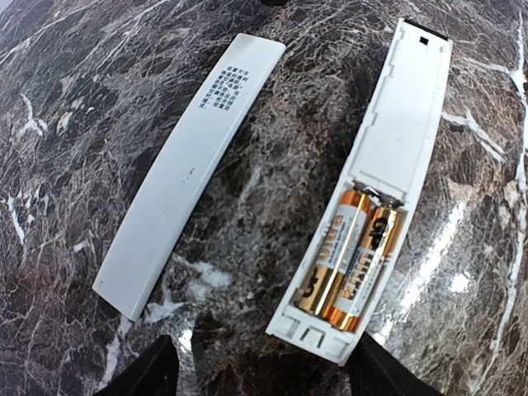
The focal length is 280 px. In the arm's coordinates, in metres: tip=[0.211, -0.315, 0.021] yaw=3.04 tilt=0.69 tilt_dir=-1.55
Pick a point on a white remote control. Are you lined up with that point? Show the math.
White remote control: pixel (158, 214)
Going straight down, the gripper lands at: (266, 342)
Error right in the image ≈ -0.046 m
Error up in the image ≈ 0.054 m
Image right, in the arm's axes = (cos(yaw), sin(yaw)) = (cos(3.04), sin(3.04)) = (-0.995, 0.101)
Image up, in the arm's axes = (-sin(yaw), cos(yaw)) = (-0.101, -0.995)
Move = error right * image right + error up * image up = -0.046 * (-0.995, 0.101) + 0.054 * (-0.101, -0.995) = (0.040, -0.058) m
Goal = tip + move = (0.211, -0.315) + (0.040, -0.058) = (0.251, -0.373) m
Length of the move = sqrt(0.040^2 + (-0.058)^2) = 0.070 m
Lined up (within 0.02 m)? 0.070 >= 0.02, so no
